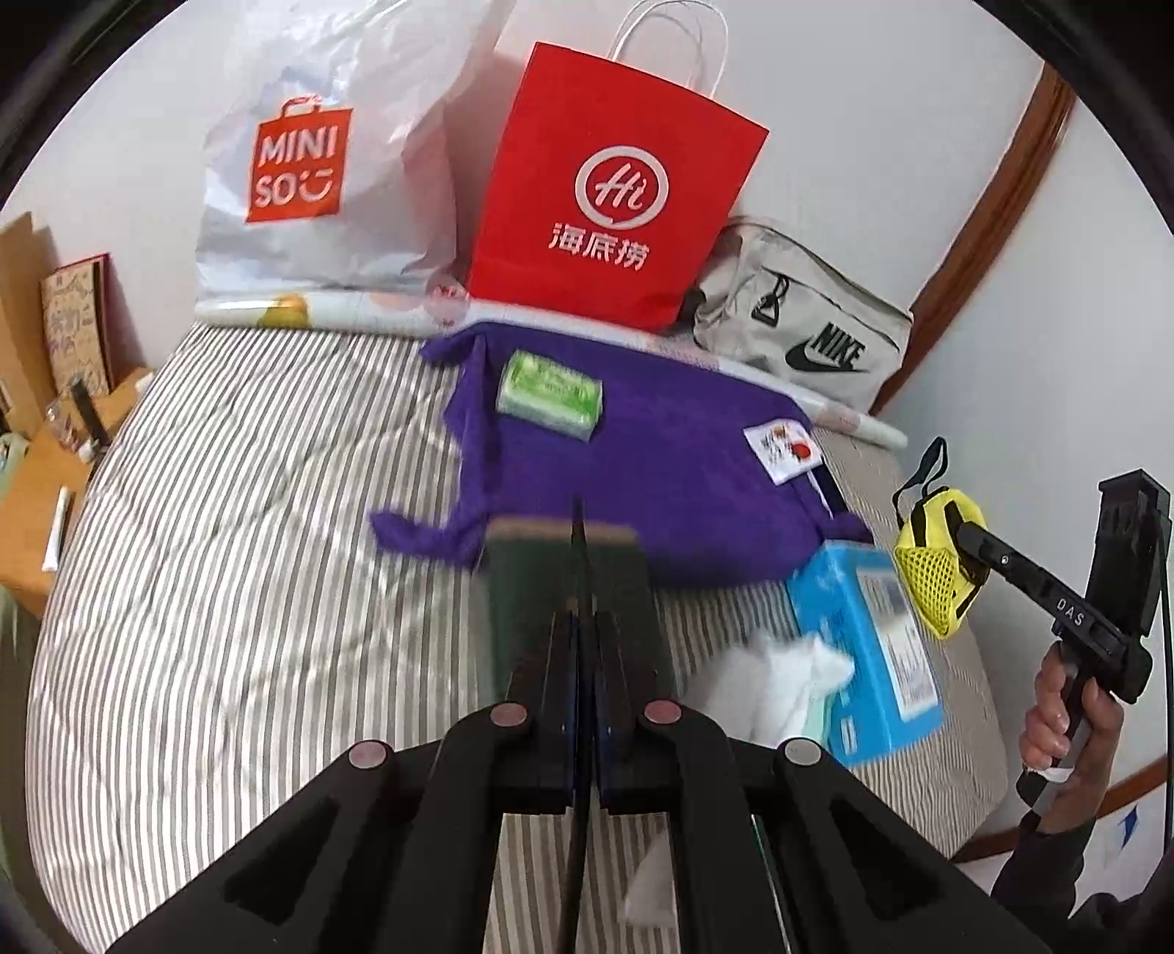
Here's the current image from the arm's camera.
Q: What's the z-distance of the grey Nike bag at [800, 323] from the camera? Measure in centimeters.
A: 44.0 centimeters.
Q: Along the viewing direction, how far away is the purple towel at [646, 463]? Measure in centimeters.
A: 34.8 centimeters.
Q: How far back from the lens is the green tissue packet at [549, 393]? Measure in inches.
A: 12.6 inches.
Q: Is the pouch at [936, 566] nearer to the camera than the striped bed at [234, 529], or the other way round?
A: The pouch.
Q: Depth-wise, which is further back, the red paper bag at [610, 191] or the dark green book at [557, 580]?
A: The red paper bag.
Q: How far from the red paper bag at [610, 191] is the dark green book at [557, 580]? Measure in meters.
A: 0.346 meters.
